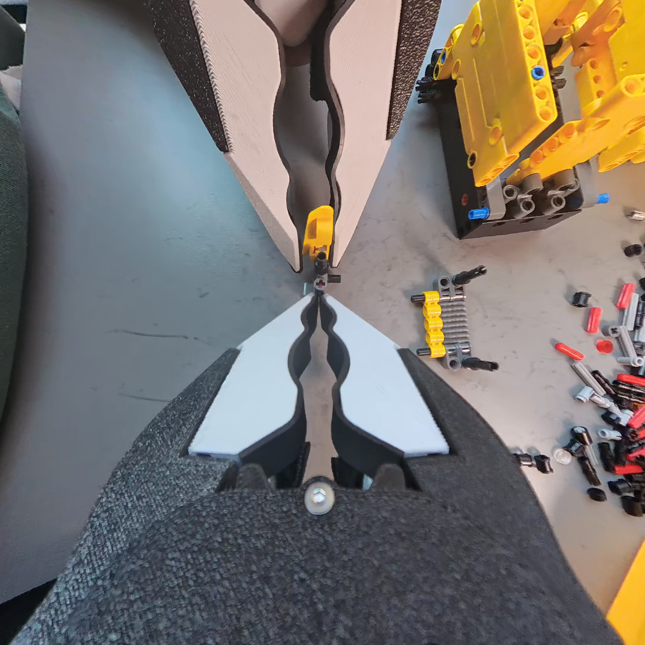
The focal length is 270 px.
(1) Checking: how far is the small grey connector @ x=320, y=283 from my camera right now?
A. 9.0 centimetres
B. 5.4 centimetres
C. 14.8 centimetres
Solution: C
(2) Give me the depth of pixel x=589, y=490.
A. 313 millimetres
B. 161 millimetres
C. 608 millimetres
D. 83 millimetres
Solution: B
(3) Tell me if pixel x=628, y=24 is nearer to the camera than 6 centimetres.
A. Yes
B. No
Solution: B
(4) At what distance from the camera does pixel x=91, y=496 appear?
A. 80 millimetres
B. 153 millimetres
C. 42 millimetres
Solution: B
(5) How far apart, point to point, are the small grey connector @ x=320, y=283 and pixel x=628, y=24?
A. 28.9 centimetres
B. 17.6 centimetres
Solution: B
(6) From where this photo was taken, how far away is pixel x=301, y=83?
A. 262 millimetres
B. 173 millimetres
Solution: B
